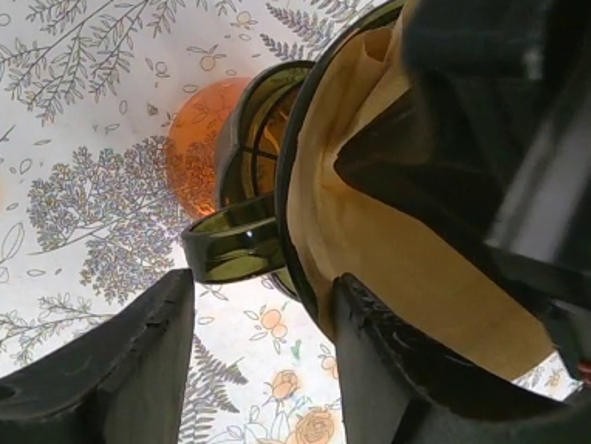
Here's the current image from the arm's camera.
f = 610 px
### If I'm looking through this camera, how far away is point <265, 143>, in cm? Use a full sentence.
In this image, the depth of point <265, 143> is roughly 21.2 centimetres.

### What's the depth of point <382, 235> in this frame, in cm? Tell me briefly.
Judging by eye, point <382, 235> is 16.1 centimetres from the camera.

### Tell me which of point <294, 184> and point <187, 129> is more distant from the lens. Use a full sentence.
Of the pair point <294, 184> and point <187, 129>, the one farther out is point <187, 129>.

